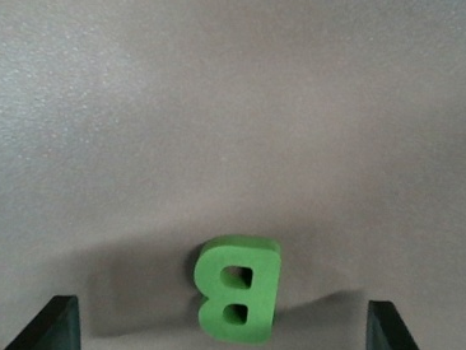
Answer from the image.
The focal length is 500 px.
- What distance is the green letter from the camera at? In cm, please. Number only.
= 15.2
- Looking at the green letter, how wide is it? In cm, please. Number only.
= 2.4
